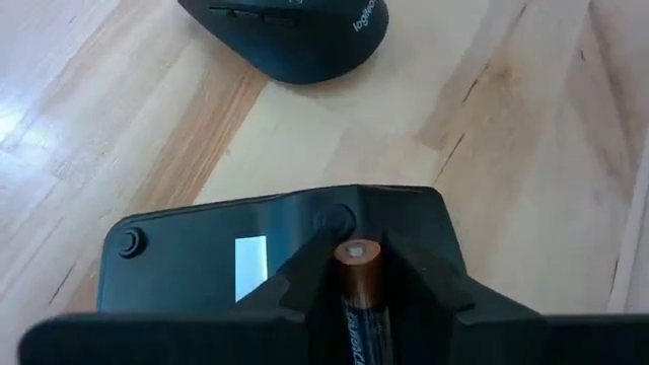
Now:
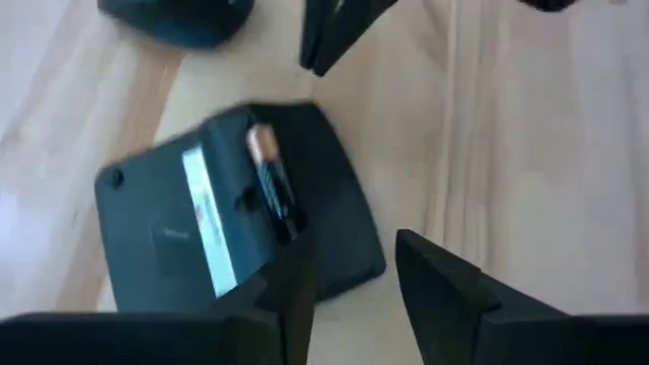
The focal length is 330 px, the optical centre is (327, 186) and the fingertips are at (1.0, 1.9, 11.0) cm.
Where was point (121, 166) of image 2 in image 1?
[145, 224]
